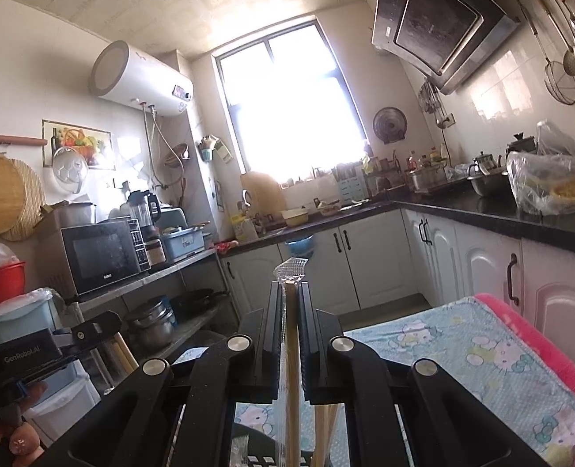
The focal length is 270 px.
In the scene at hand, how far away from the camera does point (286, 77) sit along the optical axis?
2.239 m

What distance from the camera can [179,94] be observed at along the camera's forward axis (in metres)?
1.817

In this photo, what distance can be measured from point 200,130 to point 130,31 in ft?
3.841

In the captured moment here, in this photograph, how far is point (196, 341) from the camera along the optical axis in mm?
1430

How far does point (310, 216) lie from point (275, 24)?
193.3 cm

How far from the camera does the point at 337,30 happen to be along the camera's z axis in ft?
6.541

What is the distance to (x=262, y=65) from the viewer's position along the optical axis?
2.281 meters

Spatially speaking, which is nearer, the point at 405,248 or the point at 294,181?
the point at 405,248

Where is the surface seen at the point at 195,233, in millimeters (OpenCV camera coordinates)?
(-609, 2, 1727)

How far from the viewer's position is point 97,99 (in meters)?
1.365

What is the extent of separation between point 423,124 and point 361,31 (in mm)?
1073

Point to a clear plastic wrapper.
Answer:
[290, 267]

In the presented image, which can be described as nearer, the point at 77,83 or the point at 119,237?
the point at 119,237

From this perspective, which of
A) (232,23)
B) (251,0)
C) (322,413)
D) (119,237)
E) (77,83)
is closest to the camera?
(322,413)

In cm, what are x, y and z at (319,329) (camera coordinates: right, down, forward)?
(1.1, 3.4, 9.1)

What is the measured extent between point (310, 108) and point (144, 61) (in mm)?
1449

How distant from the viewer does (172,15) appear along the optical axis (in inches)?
60.78

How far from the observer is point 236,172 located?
7.617ft
